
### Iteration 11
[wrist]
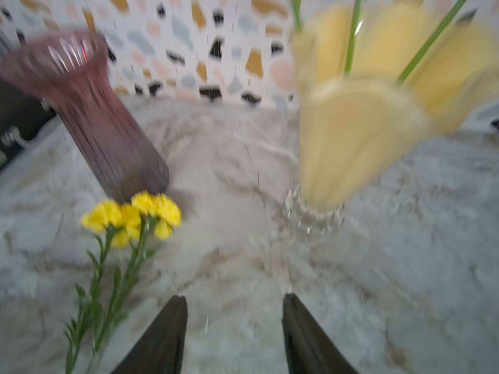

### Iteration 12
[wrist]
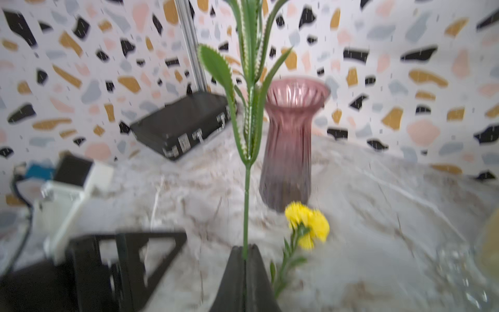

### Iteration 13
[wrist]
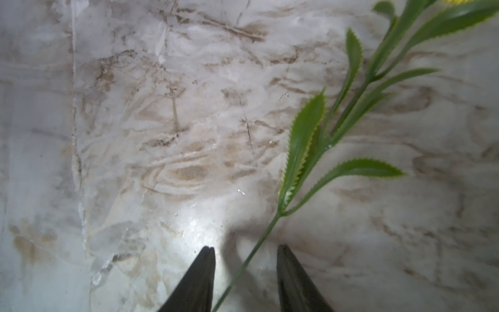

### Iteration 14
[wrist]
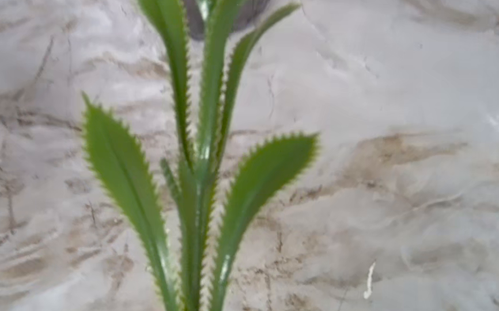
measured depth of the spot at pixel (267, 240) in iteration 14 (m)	0.20

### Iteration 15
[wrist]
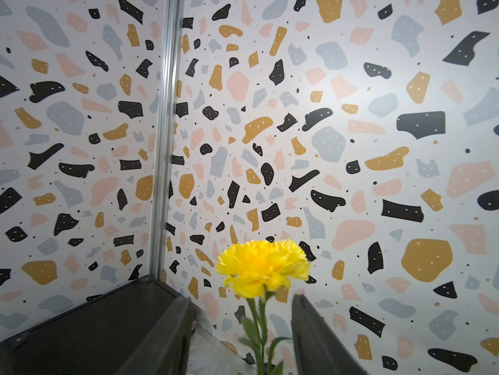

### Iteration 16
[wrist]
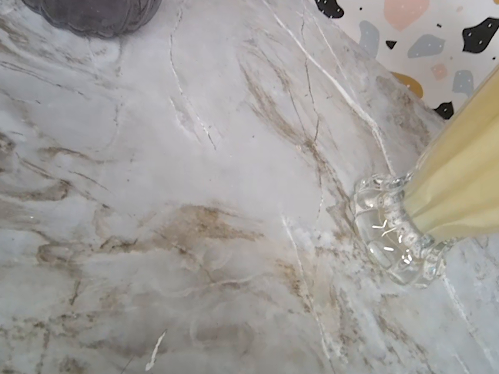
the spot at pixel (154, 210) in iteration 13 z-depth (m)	0.12
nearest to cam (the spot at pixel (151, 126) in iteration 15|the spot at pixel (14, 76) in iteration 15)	spot at pixel (14, 76) in iteration 15
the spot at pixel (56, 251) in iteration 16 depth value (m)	0.19
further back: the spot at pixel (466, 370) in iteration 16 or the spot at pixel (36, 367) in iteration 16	spot at pixel (466, 370) in iteration 16
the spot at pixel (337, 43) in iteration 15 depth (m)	0.36
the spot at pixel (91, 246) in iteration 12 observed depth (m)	0.16
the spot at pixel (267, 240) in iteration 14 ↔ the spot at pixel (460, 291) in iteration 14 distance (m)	0.09
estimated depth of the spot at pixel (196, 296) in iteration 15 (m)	0.56
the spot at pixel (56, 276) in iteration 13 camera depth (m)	0.13
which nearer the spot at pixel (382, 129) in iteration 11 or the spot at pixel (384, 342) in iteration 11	spot at pixel (382, 129) in iteration 11
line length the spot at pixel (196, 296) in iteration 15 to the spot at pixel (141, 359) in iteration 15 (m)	0.56
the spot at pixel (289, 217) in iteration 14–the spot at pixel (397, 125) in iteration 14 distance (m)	0.08
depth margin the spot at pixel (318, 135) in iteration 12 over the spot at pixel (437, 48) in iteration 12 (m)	0.19
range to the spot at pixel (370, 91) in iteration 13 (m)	0.10
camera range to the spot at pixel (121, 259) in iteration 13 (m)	0.12
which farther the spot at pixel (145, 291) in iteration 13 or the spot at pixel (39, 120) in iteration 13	spot at pixel (39, 120) in iteration 13
